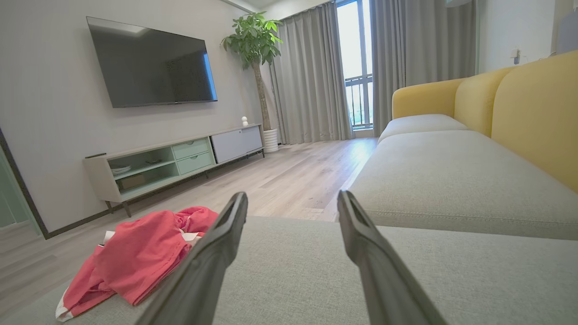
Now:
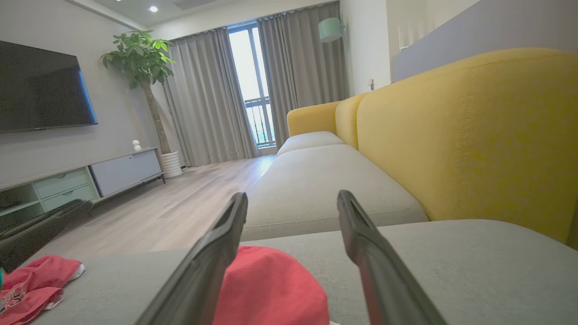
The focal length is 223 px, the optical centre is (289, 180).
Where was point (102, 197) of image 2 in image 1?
[217, 163]
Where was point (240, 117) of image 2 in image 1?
[339, 97]
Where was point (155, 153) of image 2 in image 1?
[259, 129]
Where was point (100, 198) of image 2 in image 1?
[215, 164]
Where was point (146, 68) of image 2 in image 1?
[257, 49]
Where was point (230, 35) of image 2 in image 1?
[338, 9]
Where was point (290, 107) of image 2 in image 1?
[395, 86]
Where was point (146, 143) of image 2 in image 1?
[252, 120]
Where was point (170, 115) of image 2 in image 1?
[273, 94]
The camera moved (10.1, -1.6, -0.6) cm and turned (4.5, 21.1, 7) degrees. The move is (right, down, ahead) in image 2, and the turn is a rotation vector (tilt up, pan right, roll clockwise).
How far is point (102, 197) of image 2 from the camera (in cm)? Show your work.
In image 1: (217, 163)
Lens distortion: small
Corrected for the turn = (217, 163) rotated by (-4.5, -21.1, -7) degrees = (108, 196)
Disparity in x = 108 - 102 = 6 px, too small to triangulate
Estimated depth ~ 205.4 cm
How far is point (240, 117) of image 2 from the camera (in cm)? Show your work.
In image 1: (339, 97)
Lens distortion: small
Corrected for the turn = (339, 97) rotated by (-4.5, -21.1, -7) degrees = (247, 117)
Disparity in x = 247 - 240 = 7 px, too small to triangulate
Estimated depth ~ 369.1 cm
